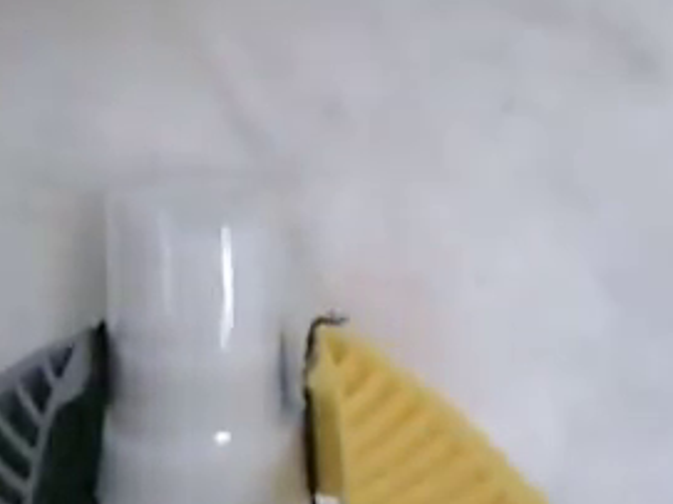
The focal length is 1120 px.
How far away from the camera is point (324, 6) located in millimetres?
125

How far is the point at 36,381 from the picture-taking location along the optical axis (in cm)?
11.2

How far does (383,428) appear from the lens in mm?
107

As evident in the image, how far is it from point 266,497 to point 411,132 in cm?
4.4

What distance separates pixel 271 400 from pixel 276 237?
1.8 cm

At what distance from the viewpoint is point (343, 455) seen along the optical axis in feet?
0.340

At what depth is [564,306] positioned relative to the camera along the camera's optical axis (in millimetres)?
137

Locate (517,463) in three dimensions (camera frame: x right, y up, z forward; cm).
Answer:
(2.2, -2.5, 13.9)

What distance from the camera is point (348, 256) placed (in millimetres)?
130

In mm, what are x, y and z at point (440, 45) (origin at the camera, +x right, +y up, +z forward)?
(12, 23, 128)

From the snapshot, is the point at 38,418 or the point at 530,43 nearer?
the point at 38,418

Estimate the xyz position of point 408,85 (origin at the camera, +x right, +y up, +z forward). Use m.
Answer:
(0.008, 0.019, 0.128)

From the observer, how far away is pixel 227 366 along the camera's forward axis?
11.6cm

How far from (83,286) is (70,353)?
1.1 cm

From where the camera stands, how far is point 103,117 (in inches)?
4.80

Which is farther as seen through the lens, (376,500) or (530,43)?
(530,43)

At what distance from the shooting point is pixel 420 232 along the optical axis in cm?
13.2

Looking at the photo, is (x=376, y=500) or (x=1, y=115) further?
(x=1, y=115)

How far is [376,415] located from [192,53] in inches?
1.76
